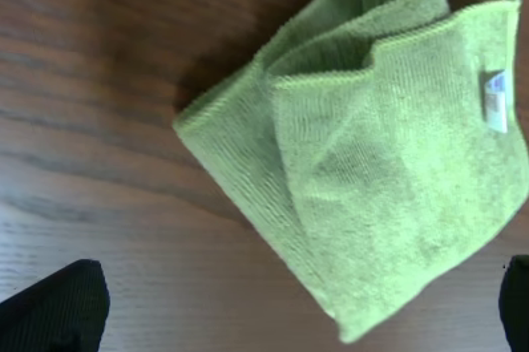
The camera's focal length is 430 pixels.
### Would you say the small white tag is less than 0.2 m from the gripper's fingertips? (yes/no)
yes

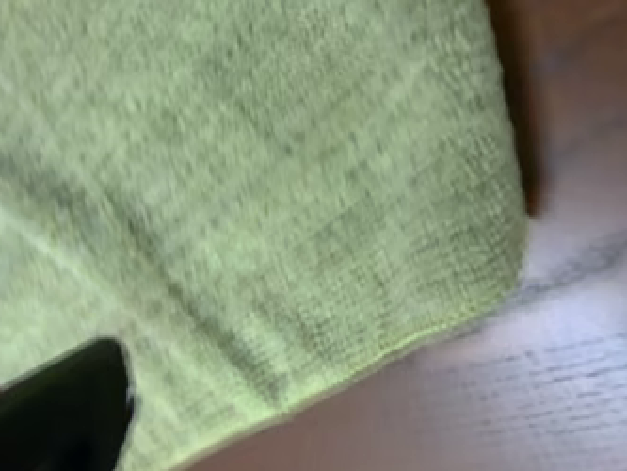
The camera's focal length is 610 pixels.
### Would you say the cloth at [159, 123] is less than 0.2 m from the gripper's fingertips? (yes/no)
yes

